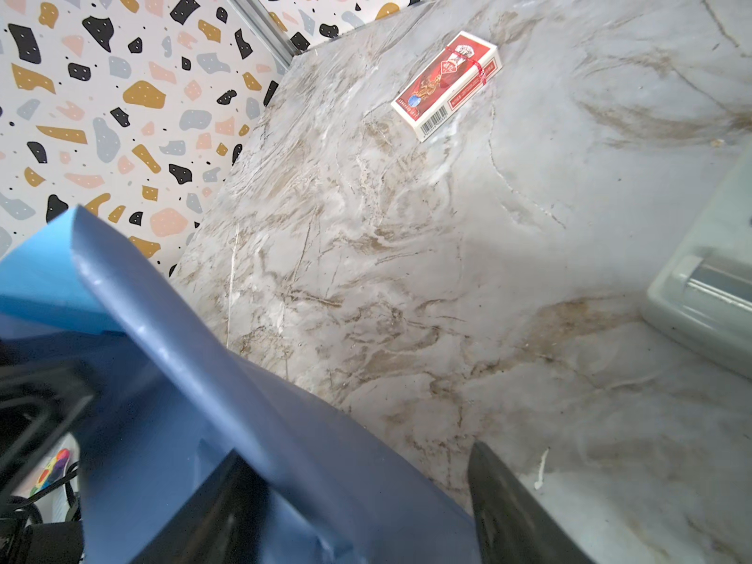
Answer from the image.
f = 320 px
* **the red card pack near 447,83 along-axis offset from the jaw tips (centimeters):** 26.6
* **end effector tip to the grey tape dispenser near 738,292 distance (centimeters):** 14.2
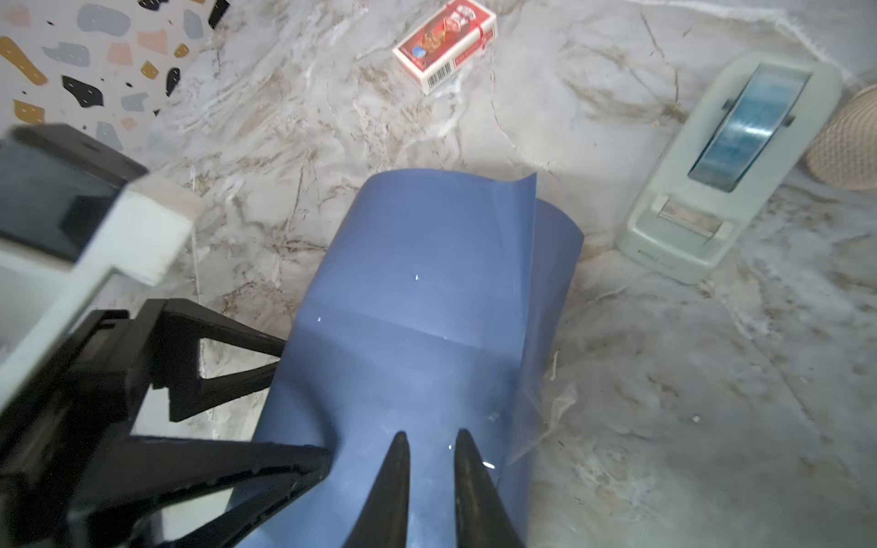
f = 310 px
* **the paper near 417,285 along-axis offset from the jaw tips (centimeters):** 6.9
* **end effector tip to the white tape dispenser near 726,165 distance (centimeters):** 19.9
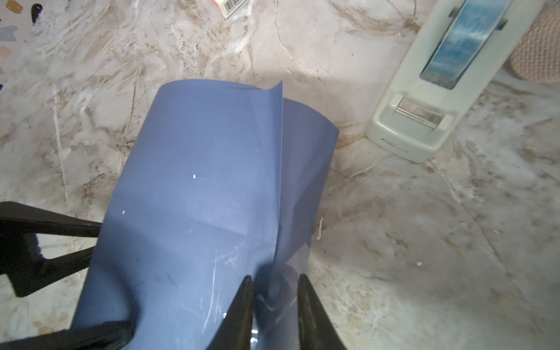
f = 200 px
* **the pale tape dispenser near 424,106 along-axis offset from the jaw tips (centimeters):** 6.8
